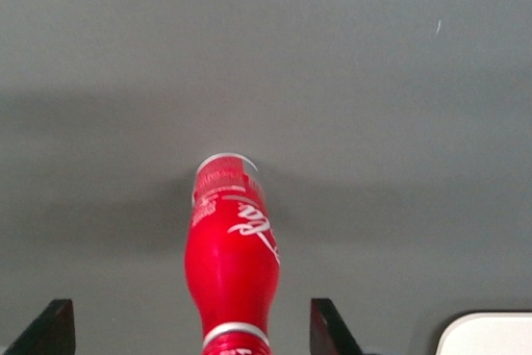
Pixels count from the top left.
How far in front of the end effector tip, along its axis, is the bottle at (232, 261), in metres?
around 0.020 meters
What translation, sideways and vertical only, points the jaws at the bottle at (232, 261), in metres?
right 0.018 meters, up 0.010 meters
